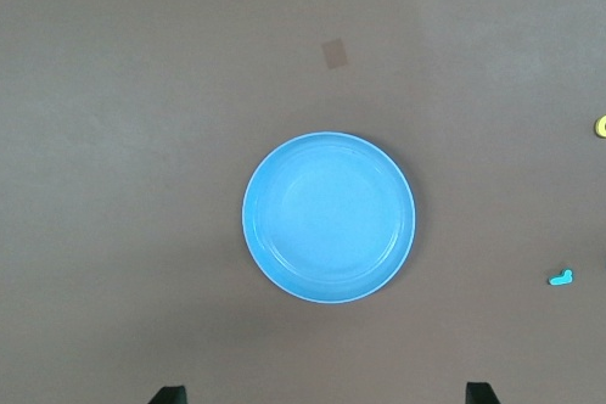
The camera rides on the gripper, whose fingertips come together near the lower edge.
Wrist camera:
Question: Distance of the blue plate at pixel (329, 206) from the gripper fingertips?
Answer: 39.3cm

